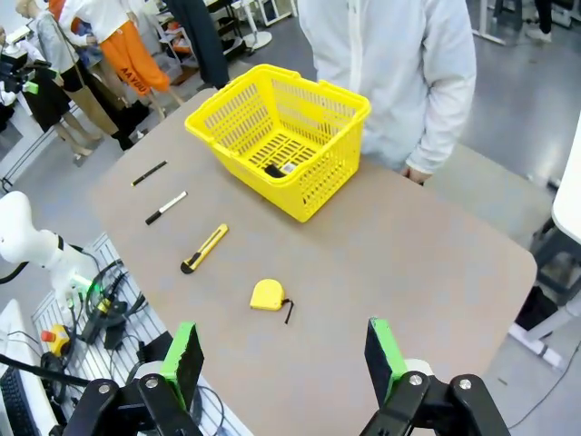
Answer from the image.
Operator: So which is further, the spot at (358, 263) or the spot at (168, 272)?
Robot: the spot at (168, 272)
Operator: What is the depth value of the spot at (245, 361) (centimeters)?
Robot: 61.9 centimeters
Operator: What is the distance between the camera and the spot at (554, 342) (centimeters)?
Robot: 109.7 centimeters
